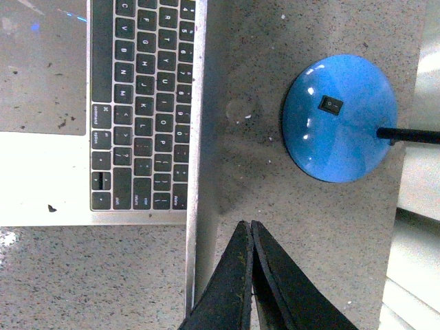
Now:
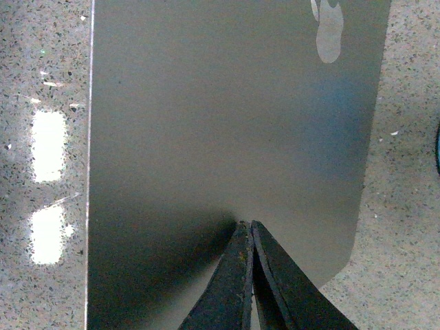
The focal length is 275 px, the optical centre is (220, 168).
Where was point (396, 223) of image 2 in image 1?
[256, 189]
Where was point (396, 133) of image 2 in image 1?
[249, 116]
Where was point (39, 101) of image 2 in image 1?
out of view
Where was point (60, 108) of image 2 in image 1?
out of view
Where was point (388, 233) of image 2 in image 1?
[251, 197]
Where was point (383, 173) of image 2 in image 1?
[242, 149]
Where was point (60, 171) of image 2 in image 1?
out of view
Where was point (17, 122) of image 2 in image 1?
out of view
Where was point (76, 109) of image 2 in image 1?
out of view
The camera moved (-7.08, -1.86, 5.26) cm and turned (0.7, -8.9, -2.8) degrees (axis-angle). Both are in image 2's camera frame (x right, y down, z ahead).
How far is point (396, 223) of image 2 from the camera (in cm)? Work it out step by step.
Match in image 1: (256, 189)
Lens distortion: small
Without the rotation = (256, 189) rotated by (-0.7, 8.9, 2.8) degrees = (300, 196)
Shift in x = 300 − 396 = -96 px
Pixels from centre = 300 − 220 = 80 px
Depth = (focal length × move right − pixels from centre × move ahead) ÷ shift = (275 × (-7.08) − 80 × 5.26) ÷ (-96) = (-1947 − 420.8) ÷ (-96) = -2367.8 ÷ (-96) = 24.7 cm
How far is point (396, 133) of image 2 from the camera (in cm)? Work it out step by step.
Match in image 1: (249, 116)
Lens distortion: small
Without the rotation = (249, 116) rotated by (-0.7, 8.9, 2.8) degrees = (296, 121)
Shift in x = 296 − 396 = -100 px
Pixels from centre = 296 − 220 = 76 px
Depth = (focal length × move right − pixels from centre × move ahead) ÷ shift = (275 × (-7.08) − 76 × 5.26) ÷ (-100) = (-1947 − 399.76) ÷ (-100) = -2346.76 ÷ (-100) = 23.5 cm
